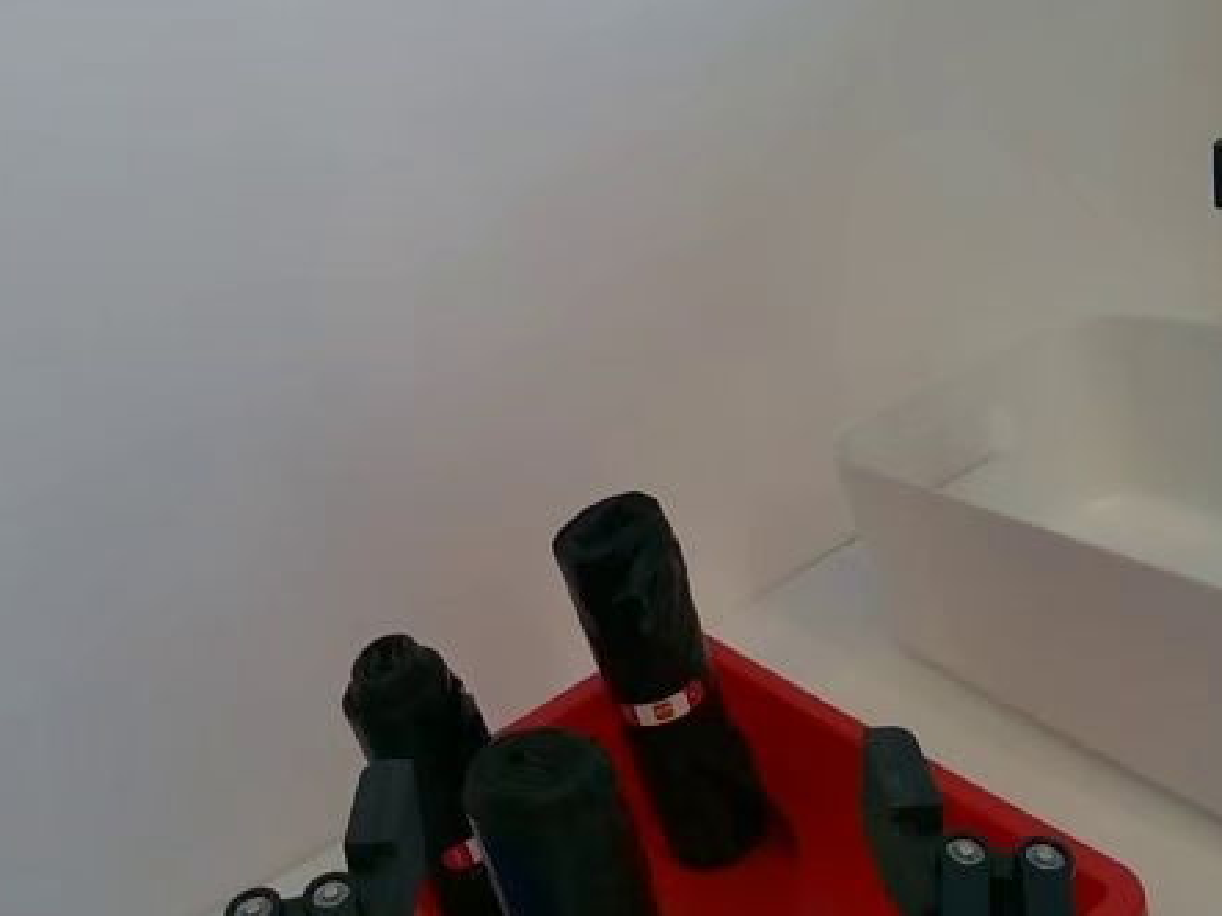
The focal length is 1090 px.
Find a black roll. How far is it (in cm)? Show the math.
Pixel: (569, 864)
Edges: (499, 897), (641, 850)
Apparent span = sqrt((641 - 499)**2 + (897 - 850)**2) = 150 px
Real span ~ 3.9 cm
Distance from the camera = focal length * real span / apparent span = 1090 * 3.9 / 150 = 28.3 cm
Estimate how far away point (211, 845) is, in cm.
51.4
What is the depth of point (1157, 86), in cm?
73.5
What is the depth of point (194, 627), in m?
0.49
